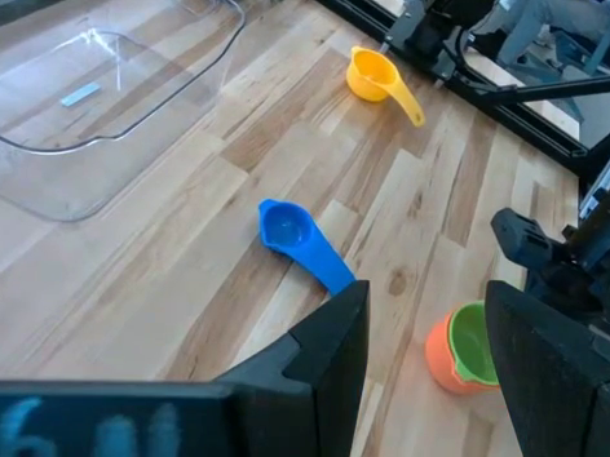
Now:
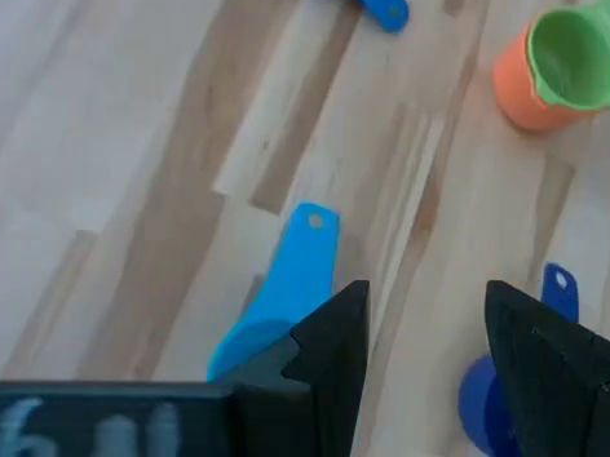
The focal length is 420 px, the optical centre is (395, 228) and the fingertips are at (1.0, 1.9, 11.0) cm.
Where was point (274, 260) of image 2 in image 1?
out of view
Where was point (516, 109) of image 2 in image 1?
[442, 377]
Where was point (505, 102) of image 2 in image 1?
[434, 371]
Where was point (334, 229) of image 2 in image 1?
out of view
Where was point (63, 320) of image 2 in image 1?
out of view
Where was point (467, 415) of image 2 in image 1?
out of view
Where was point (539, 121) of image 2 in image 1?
[460, 389]
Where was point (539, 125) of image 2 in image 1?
[461, 391]
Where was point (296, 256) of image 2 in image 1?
out of view
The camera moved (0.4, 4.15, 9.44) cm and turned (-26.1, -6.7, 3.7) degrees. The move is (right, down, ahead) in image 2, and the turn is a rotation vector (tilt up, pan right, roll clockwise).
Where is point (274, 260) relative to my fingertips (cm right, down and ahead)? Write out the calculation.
Same point in image 1: out of view, so can't triangulate
Depth ≈ 24.2 cm
Right of the camera = (x - centre x) * depth / focal length = (274 - 395) * 24.2 / 420 = -7.0 cm
Down from the camera = (y - centre y) * depth / focal length = (260 - 228) * 24.2 / 420 = 1.8 cm
Offset = (right, down, depth) - fingertips = (-7.0, 1.8, 24.2) - (1.0, 1.9, 11.0) = (-8.0, -0.1, 13.2) cm
Between the fingers? no
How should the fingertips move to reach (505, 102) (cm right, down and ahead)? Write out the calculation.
Same point in image 1: (434, 371)
Lens distortion: small
Corrected for the turn = (434, 371) rotated by (26.1, 6.7, -3.7) degrees = (485, 171)
Parallax in y = 171 - 102 = 69 px
Pixels from centre = 171 - 228 = -57 px
Depth = (focal length * move down - pixels from centre * move ahead) / parallax = (420 * 4.15 - (-57) * 9.44) / 69 = (1743 - (-538.08)) / 69 = 2281.08 / 69 = 33.1 cm
Right of the camera = (x - centre x) * depth / focal length = (505 - 395) * 33.1 / 420 = 8.7 cm
Down from the camera = (y - centre y) * depth / focal length = (102 - 228) * 33.1 / 420 = -9.9 cm
Offset = (right, down, depth) - fingertips = (8.7, -9.9, 33.1) - (1.0, 1.9, 11.0) = (7.7, -11.8, 22.1) cm
Between the fingers? no
